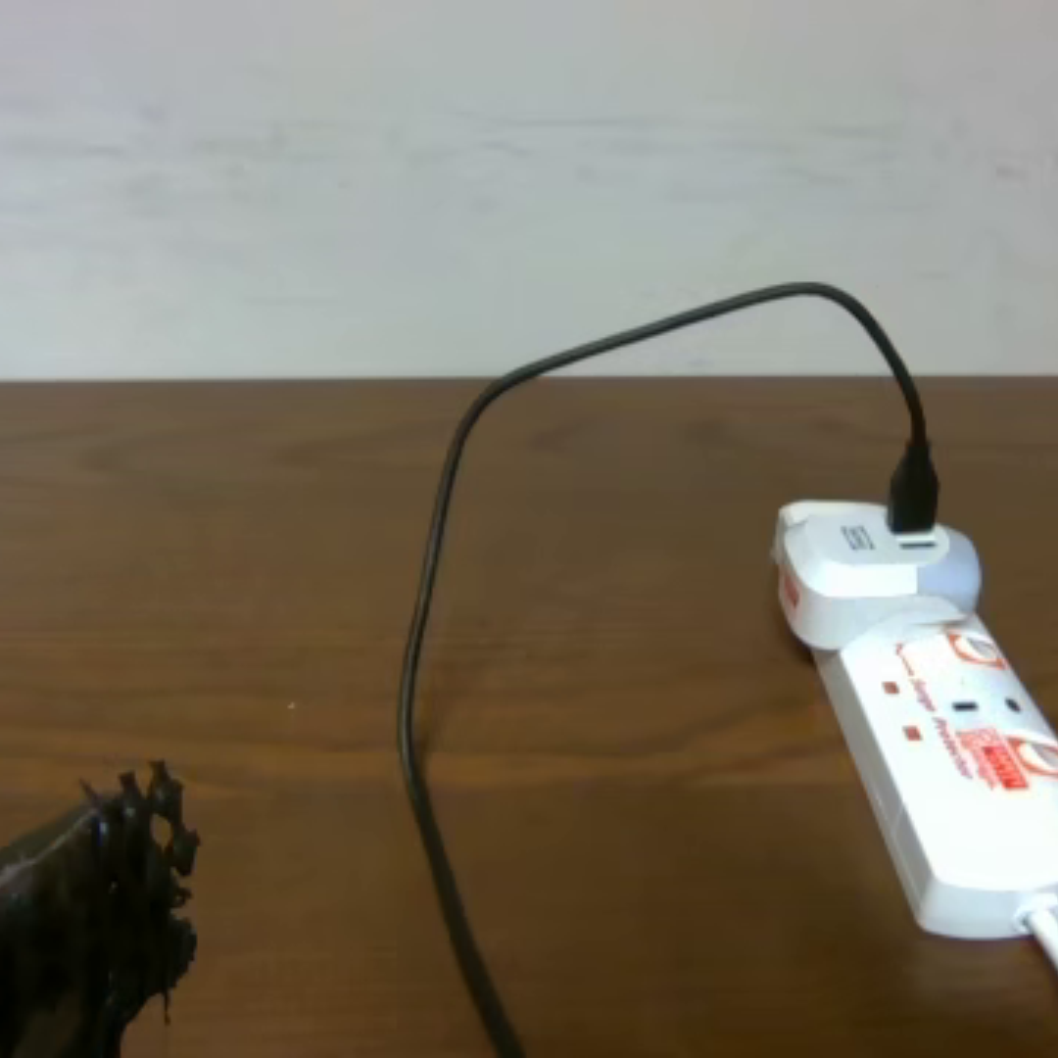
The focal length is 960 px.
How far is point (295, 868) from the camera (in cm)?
29.1
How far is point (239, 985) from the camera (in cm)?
25.8
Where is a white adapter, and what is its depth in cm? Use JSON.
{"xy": [988, 818], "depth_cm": 27.9}
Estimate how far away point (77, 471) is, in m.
0.505
